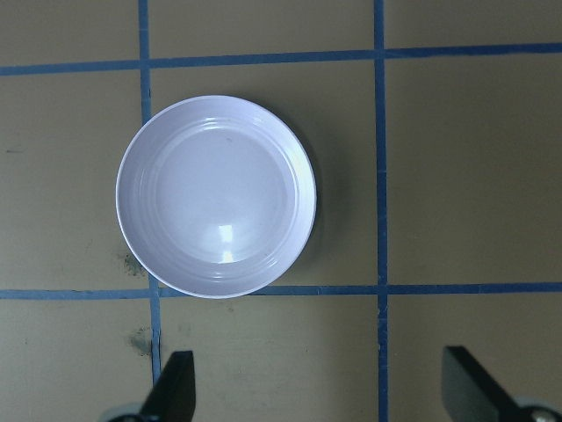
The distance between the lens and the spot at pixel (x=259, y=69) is 418 mm.
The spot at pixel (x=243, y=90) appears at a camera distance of 420 mm.
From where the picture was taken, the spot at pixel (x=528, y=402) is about 418 mm away.
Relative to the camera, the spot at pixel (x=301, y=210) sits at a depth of 407 mm.
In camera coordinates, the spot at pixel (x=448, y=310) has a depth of 419 mm.
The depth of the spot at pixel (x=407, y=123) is 412 mm.
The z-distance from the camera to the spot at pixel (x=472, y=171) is 411 mm.
